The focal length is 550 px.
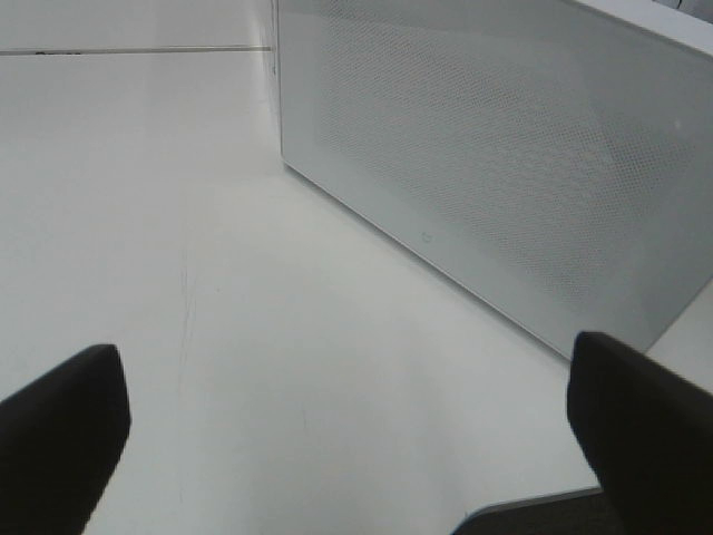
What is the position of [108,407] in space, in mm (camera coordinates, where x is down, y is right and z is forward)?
(33, -49, 111)

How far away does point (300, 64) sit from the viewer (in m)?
0.430

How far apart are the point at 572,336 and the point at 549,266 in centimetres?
5.7

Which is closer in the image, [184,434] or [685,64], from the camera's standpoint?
[685,64]

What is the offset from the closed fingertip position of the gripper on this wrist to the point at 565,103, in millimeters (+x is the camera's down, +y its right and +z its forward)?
(-106, 112, 172)

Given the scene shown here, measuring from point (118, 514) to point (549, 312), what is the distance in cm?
30.4

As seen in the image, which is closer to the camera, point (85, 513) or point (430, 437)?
point (85, 513)

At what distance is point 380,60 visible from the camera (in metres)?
0.376

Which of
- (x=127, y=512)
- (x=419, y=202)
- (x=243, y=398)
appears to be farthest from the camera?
(x=419, y=202)

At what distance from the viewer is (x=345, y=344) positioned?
40.3 centimetres

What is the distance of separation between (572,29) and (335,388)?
0.855ft

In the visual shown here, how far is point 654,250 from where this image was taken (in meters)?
0.298

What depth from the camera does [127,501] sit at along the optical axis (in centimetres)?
32.7

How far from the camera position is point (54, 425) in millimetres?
93

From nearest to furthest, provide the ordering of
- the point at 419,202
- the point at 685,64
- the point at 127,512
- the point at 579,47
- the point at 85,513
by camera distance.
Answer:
1. the point at 85,513
2. the point at 685,64
3. the point at 579,47
4. the point at 127,512
5. the point at 419,202

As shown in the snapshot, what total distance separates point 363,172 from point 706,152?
0.252 metres

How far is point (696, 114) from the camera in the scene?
24.9cm

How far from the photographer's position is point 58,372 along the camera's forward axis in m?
0.102

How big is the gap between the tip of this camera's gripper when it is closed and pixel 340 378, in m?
0.272

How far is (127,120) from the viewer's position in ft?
1.845

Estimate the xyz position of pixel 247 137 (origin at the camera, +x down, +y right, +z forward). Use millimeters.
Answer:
(-106, -107, 554)

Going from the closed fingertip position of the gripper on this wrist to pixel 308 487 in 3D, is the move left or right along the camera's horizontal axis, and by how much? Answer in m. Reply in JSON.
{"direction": "left", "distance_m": 0.028}

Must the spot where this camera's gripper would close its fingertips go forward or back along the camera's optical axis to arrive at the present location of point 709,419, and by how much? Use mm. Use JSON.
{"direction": "back", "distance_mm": 38}

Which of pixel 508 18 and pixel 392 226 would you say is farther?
pixel 392 226

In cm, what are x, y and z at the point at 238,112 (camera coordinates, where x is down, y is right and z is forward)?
(-13.8, -12.2, 58.1)

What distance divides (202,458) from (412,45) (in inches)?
11.44

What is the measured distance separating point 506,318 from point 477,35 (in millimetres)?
215
